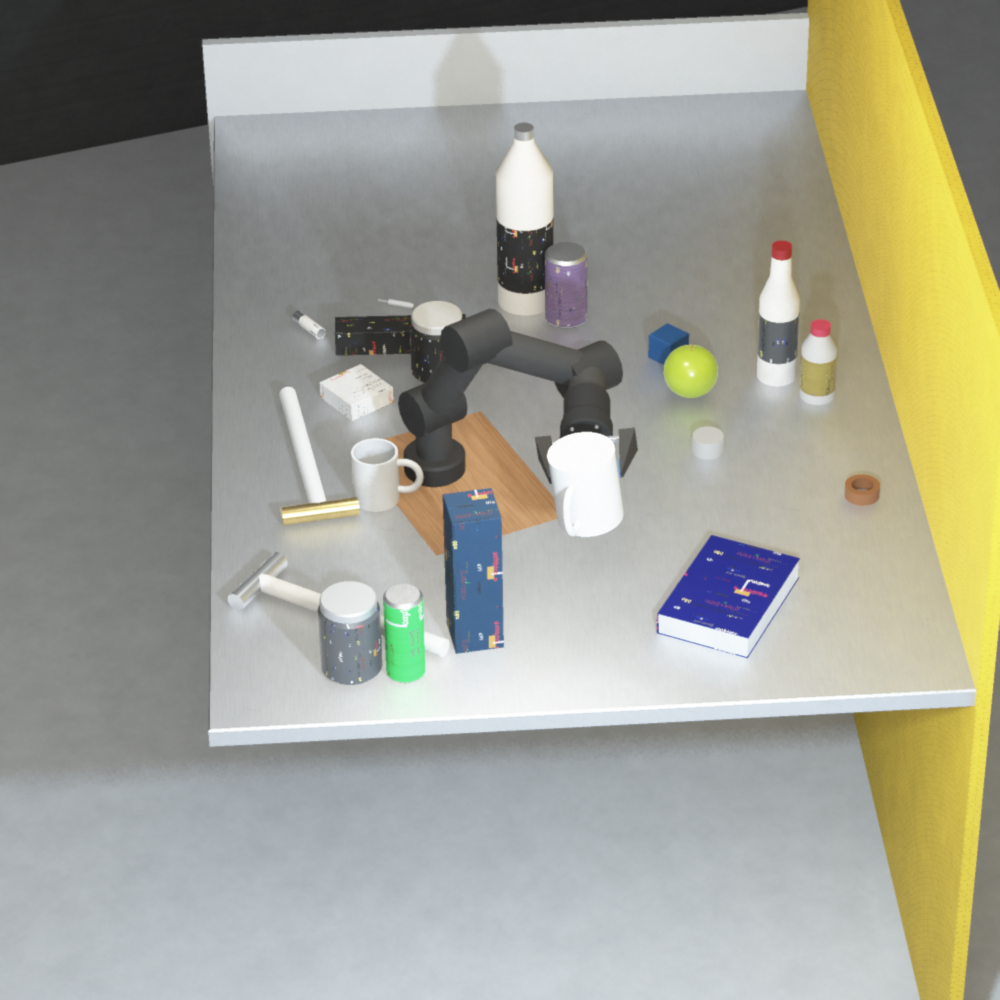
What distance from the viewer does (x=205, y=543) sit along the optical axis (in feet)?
19.566

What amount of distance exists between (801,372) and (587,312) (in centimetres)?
38.5

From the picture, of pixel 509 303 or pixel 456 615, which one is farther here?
pixel 509 303

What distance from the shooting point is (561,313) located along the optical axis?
5129mm

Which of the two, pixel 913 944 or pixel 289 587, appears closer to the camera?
pixel 289 587

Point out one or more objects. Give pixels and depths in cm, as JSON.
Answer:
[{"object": "block", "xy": [665, 342], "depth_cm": 503.6}, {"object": "cylinder", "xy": [707, 443], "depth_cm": 484.9}]

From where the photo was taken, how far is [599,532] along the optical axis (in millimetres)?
4471

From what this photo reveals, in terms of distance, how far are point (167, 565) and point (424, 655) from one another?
5.064 ft

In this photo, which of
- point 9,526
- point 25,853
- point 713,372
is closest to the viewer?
point 713,372

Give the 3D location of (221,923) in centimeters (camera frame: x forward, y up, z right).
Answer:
(517.1, -66.0, -43.4)

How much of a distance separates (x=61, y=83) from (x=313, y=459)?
2.389 m

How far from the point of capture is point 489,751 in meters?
5.492

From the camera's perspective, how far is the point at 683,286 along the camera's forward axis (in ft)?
17.198

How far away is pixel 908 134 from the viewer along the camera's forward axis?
15.538 ft

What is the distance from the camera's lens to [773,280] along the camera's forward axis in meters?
4.924

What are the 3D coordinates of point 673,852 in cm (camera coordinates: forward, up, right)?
(528.7, -56.1, 27.6)

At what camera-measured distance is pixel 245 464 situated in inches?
191.75

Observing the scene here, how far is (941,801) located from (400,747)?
3.617 ft
